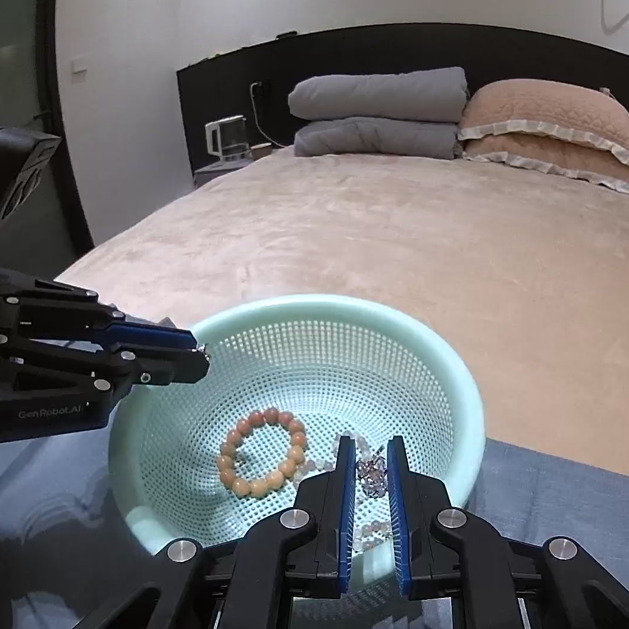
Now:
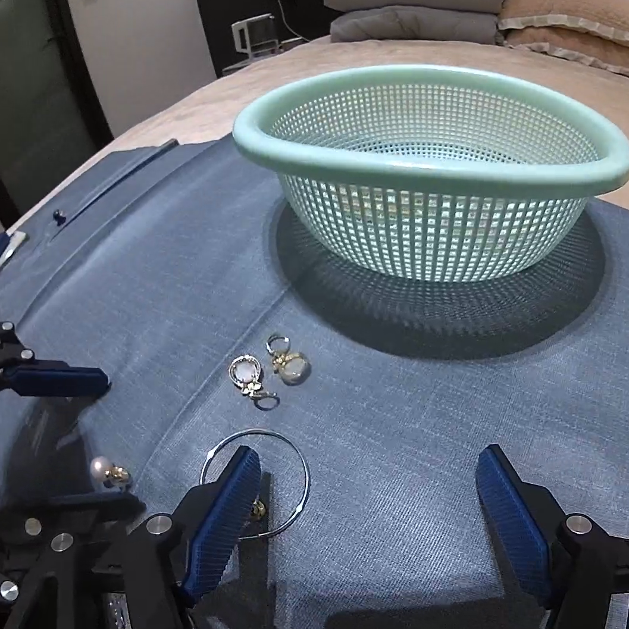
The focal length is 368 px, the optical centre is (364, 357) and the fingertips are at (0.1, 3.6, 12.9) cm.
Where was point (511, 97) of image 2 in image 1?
[395, 340]
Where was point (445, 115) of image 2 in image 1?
[343, 350]
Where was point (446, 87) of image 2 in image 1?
[343, 324]
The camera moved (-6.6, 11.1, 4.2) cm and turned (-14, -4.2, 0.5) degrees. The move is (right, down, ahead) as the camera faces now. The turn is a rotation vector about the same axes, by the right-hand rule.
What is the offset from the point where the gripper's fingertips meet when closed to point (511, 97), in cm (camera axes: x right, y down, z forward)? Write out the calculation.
Match in image 1: (395, 340)
Lens distortion: too large to triangulate
Depth by eye: about 19.5 cm
Right of the camera: about 10.3 cm
Down from the camera: about -18.3 cm
From the fingertips = (right, down, depth) - fingertips = (10.3, -18.3, 19.5) - (0.1, 3.6, 12.9) = (10.2, -21.9, 6.6) cm
Would closing now pinch that exact spot? no
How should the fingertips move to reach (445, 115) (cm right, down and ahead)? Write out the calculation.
Match in image 1: (343, 350)
Lens distortion: too large to triangulate
Depth by eye: about 22.9 cm
Right of the camera: about 6.1 cm
Down from the camera: about -18.3 cm
From the fingertips = (right, down, depth) - fingertips = (6.1, -18.3, 22.9) - (0.1, 3.6, 12.9) = (6.0, -21.9, 10.0) cm
Would closing now pinch that exact spot? no
